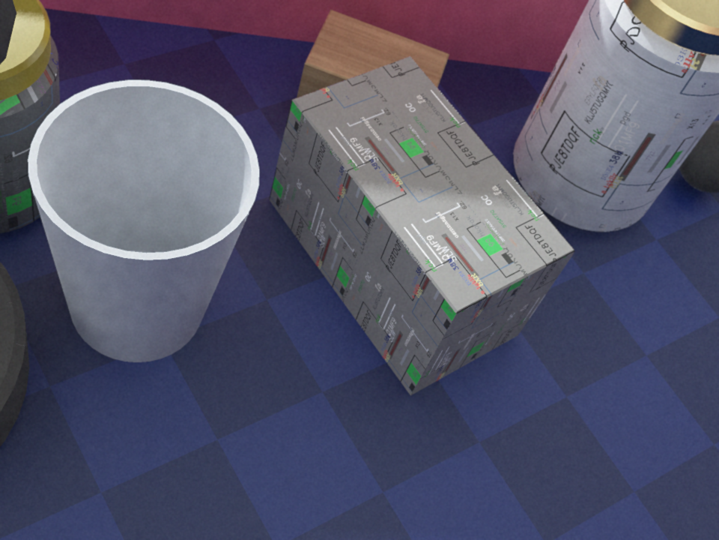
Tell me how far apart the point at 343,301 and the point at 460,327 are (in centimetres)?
7.9

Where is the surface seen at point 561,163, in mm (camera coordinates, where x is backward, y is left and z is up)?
(-524, -101, 54)

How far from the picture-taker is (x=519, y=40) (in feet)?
1.956

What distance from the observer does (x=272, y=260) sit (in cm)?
50.5

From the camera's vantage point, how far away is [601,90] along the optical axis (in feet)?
1.579

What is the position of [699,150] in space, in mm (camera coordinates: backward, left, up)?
(-565, -184, 65)

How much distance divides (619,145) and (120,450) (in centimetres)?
26.8

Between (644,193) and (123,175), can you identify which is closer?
(123,175)

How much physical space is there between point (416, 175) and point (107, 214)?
0.137 metres

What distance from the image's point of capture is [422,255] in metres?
0.431

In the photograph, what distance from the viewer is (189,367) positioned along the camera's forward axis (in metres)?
0.465

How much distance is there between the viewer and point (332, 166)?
17.96 inches

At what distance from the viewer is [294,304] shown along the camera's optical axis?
494 millimetres

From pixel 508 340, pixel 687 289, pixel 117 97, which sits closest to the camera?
pixel 117 97

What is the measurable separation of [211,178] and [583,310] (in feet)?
0.674

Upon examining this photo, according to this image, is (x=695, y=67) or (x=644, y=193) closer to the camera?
(x=695, y=67)

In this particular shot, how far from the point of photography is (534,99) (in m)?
0.604
